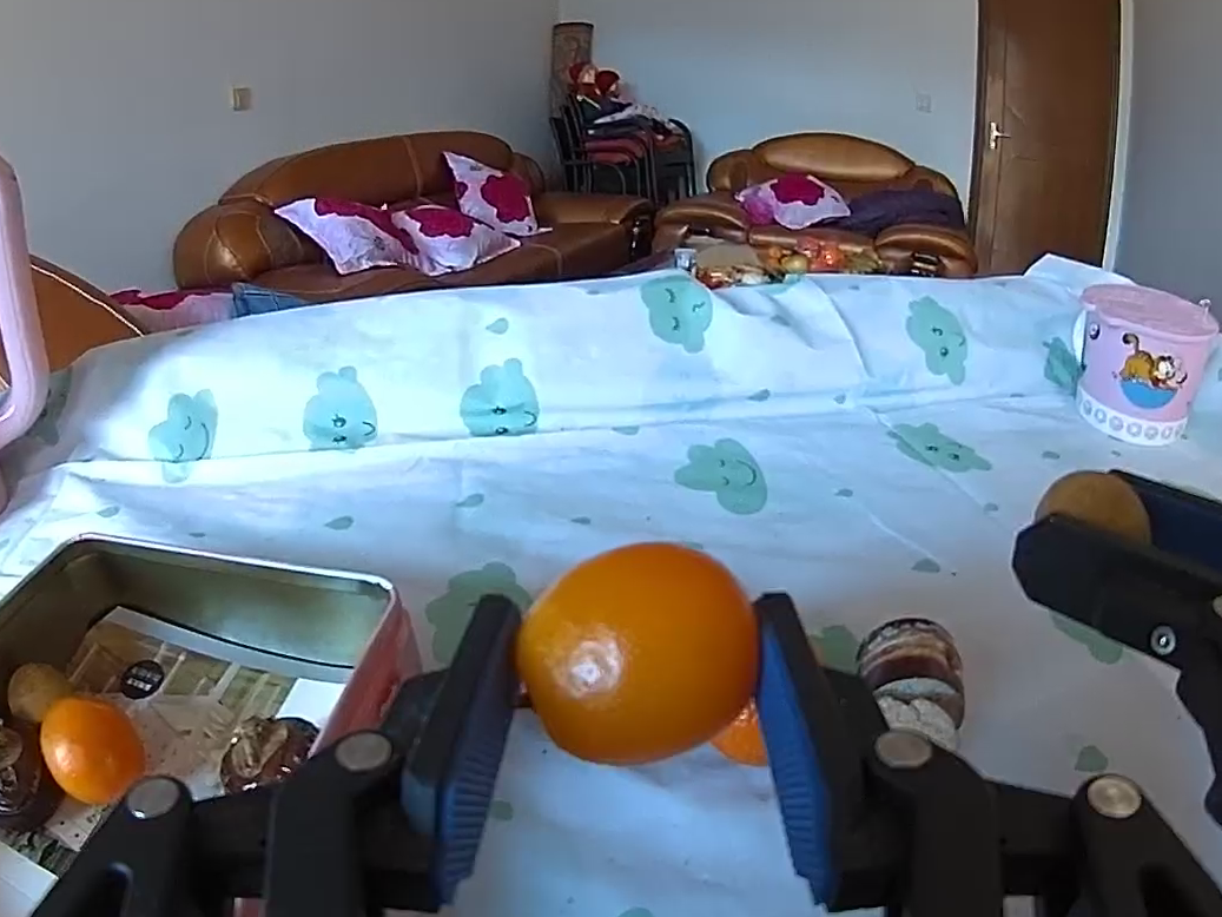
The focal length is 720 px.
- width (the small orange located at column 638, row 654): 3.7 cm
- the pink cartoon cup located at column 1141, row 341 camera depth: 36.5 cm
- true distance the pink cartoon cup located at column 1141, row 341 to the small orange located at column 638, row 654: 42.0 cm
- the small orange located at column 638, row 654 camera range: 10.0 cm
